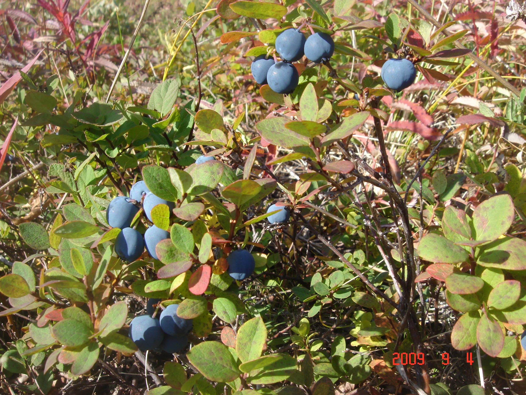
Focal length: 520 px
Between the red leaf at (415, 129) and the cluster of blue berries at (126, 214), the one closer to the camera is the cluster of blue berries.
Measured across, the cluster of blue berries at (126, 214) comes to 1 inch.
Measured end to end, the red leaf at (415, 129) is approximately 1 inch.
Relative to the camera, the green leaf at (280, 132) sits at a depth of 7 inches.
